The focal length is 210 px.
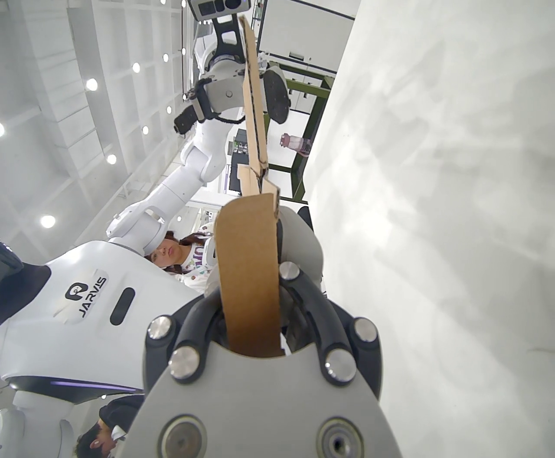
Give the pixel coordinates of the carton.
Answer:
[247, 277]

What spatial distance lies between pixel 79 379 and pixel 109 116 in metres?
5.690

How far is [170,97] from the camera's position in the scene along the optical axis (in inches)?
233.75

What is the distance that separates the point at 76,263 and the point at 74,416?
4.971 m

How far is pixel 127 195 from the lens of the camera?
5099mm

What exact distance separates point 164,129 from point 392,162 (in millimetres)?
7171

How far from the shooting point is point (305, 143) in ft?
3.662

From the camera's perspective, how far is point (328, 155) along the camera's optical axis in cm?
53.7

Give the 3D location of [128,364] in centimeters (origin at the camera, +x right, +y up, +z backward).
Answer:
(-25.7, -25.8, -33.9)

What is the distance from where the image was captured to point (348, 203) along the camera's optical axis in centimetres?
41.4

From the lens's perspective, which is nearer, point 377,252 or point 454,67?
point 454,67

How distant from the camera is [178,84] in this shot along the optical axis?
6.110 meters

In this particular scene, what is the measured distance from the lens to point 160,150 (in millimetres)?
5965

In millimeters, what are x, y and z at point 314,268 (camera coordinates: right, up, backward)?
(20, -26, -106)

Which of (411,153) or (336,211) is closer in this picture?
(411,153)

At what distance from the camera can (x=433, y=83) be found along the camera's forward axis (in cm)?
23.5

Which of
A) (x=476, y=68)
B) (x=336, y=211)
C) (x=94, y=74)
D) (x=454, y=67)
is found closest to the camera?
(x=476, y=68)

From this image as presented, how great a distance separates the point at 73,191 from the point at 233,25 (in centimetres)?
547.1
